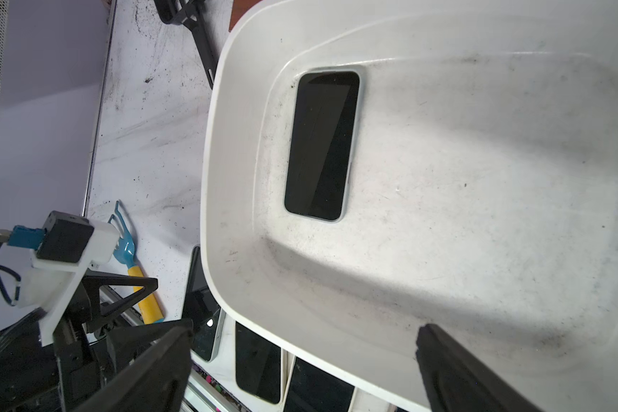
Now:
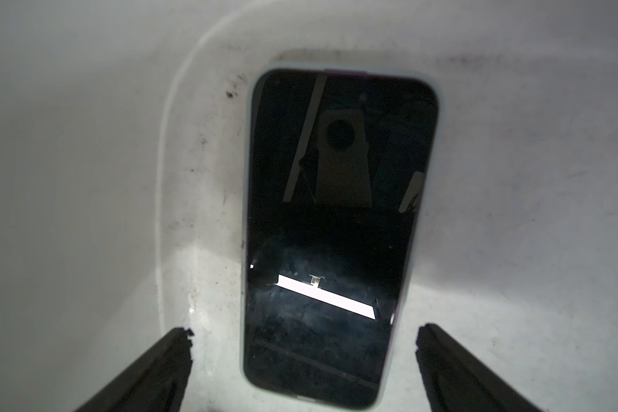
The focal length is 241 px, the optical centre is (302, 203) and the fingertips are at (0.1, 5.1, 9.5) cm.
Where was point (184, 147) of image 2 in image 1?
[273, 106]
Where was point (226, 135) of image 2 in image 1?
[289, 101]
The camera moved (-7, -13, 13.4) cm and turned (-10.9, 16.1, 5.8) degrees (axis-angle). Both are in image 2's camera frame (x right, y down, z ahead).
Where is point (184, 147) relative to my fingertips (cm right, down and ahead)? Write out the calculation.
Same point in image 1: (273, 106)
Lens distortion: small, but non-square pixels can throw off triangulation
Depth by eye ≈ 11.4 cm
Right of the camera ≈ -5.6 cm
Down from the camera ≈ -2.5 cm
Offset = (right, down, depth) − fingertips = (-5.6, -2.5, 11.4) − (0.1, 5.1, 9.5) = (-5.7, -7.6, 1.9) cm
Between the fingers? no
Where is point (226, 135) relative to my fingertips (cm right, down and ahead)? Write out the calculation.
Same point in image 1: (289, 101)
Lens distortion: small, but non-square pixels can throw off triangulation
Depth by eye ≈ 11.0 cm
Right of the camera ≈ -3.5 cm
Down from the camera ≈ -2.9 cm
Offset = (right, down, depth) − fingertips = (-3.5, -2.9, 11.0) − (0.1, 5.1, 9.5) = (-3.6, -8.0, 1.5) cm
Between the fingers? no
